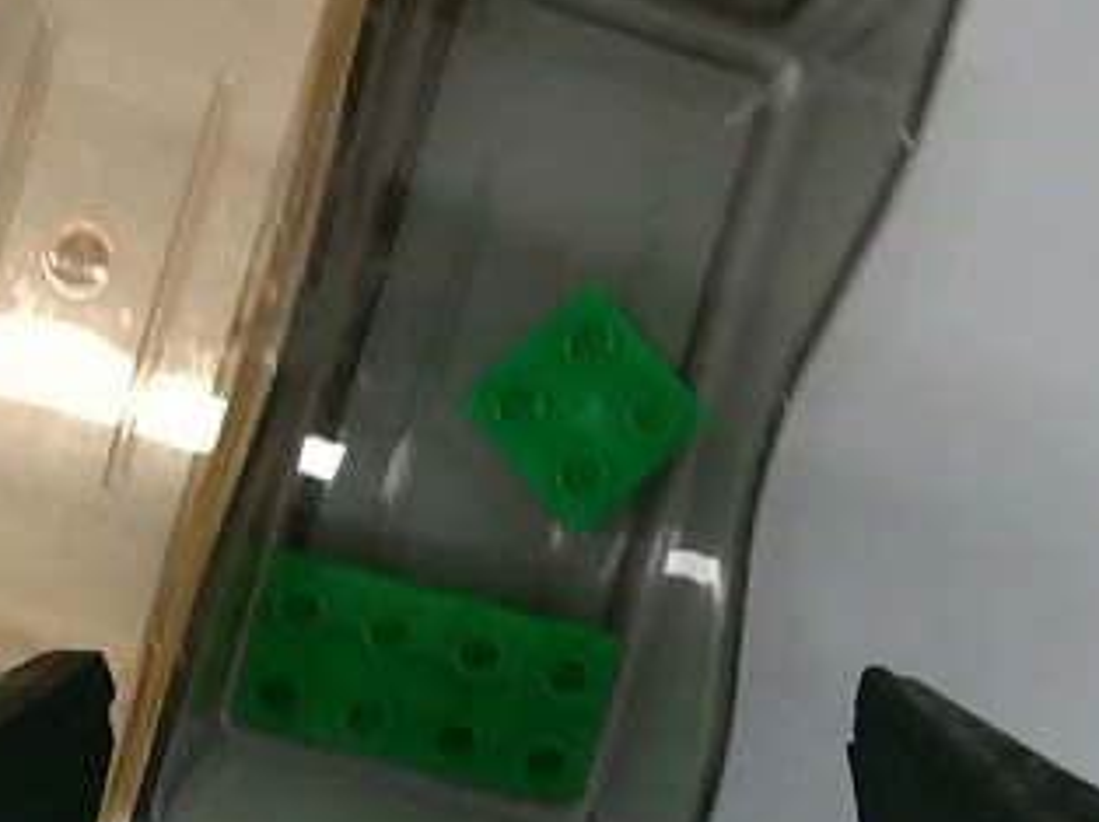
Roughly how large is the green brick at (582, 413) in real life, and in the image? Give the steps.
Actual span ≈ 3.2 cm
Endpoints: (516, 472), (655, 350)
Span in pixels = √((655 − 516)² + (472 − 350)²) = 185 px
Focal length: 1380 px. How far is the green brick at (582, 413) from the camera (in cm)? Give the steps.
Depth = focal length × actual span ÷ span in pixels = 1380 × 3.2 ÷ 185 = 23.9 cm
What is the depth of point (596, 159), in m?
0.25
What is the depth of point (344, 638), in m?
0.25
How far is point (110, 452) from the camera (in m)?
0.25
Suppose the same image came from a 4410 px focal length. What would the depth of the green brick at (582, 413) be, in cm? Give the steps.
Depth = focal length × actual span ÷ span in pixels = 4410 × 3.2 ÷ 185 = 76.3 cm
